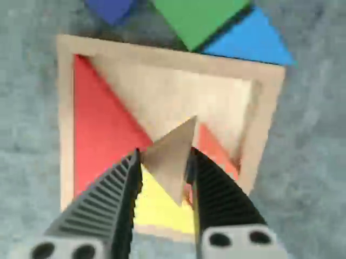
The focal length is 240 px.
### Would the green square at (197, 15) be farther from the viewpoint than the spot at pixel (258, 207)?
No

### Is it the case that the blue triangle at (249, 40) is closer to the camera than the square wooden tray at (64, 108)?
Yes

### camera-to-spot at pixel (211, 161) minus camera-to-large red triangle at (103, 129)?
-29 millimetres

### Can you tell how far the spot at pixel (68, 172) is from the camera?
161 millimetres

